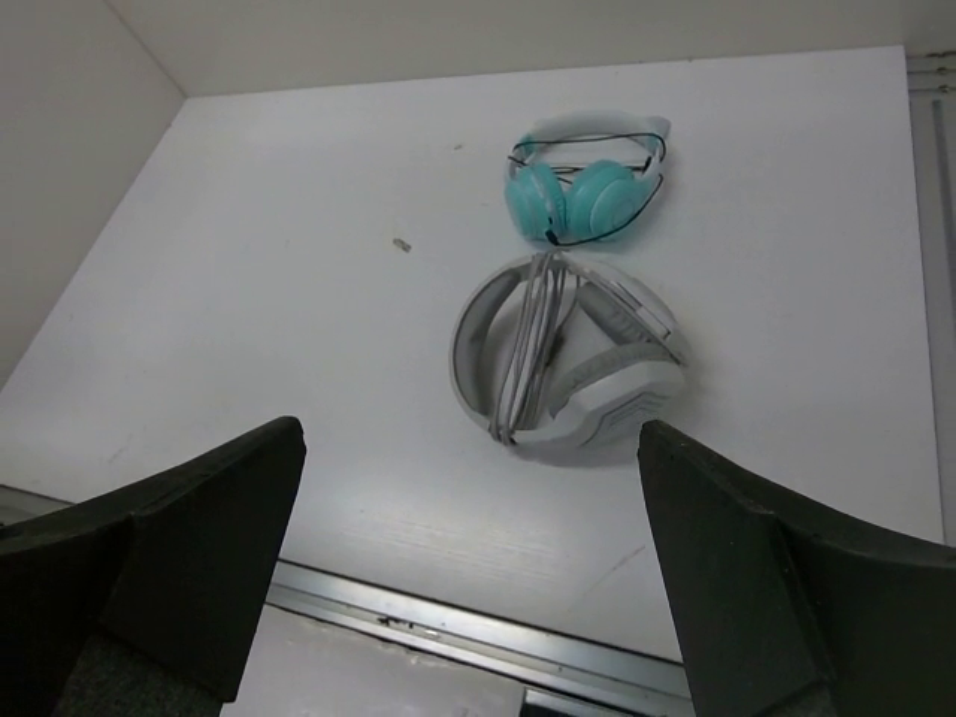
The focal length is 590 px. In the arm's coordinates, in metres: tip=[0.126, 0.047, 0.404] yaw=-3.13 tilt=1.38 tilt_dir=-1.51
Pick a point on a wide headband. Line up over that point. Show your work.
Wide headband: at (466, 351)
Spot straight below the gripper: (620, 599)
Error right in the image ≈ -0.123 m
Error up in the image ≈ 0.229 m
Image right, in the arm's axes = (cos(yaw), sin(yaw)) = (cos(-3.13), sin(-3.13)) = (-1.000, -0.012)
Image up, in the arm's axes = (-sin(yaw), cos(yaw)) = (0.012, -1.000)
Move = error right × image right + error up × image up = -0.123 × (-1.000, -0.012) + 0.229 × (0.012, -1.000) = (0.126, -0.228) m
New position = tip + move = (0.126, 0.047) + (0.126, -0.228) = (0.252, -0.181) m
Distance to move = √(0.126² + (-0.228)²) = 0.260 m
Lined up before moving (within 0.02 m)? 0.260 ≥ 0.02, so no
